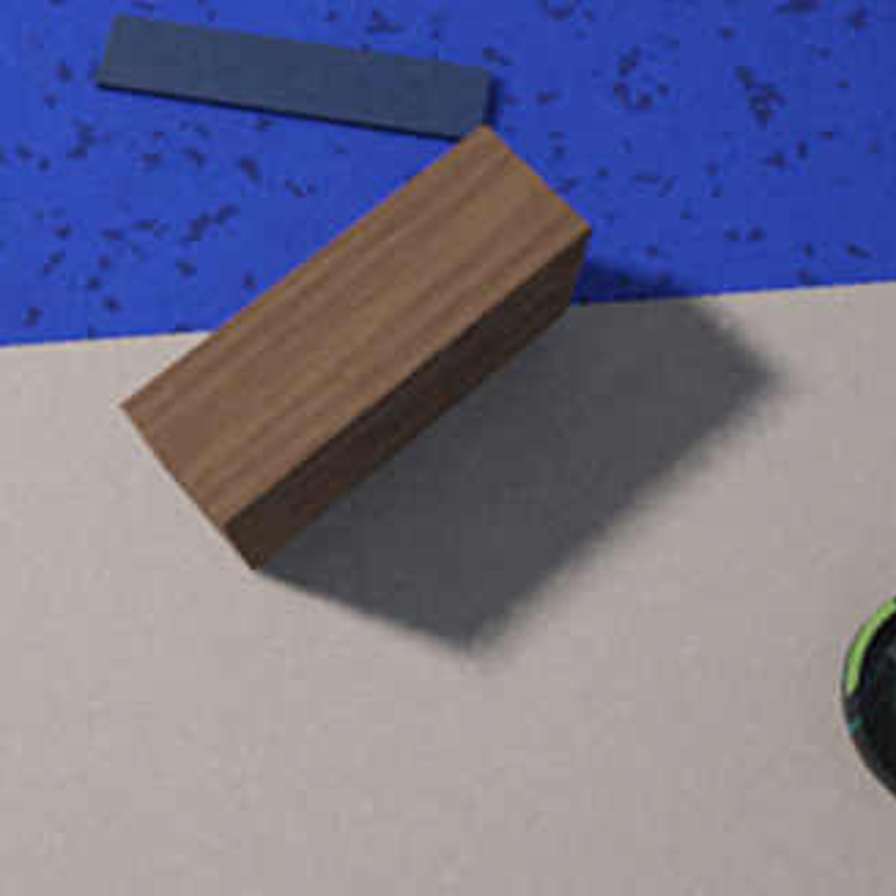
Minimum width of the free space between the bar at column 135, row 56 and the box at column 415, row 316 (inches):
1.2
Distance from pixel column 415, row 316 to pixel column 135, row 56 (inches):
6.6
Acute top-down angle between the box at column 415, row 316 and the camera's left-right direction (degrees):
42
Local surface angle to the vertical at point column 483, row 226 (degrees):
90
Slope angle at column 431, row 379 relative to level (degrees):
89
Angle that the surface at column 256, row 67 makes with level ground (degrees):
0
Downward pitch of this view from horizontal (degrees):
72
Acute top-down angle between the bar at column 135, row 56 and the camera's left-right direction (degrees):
9
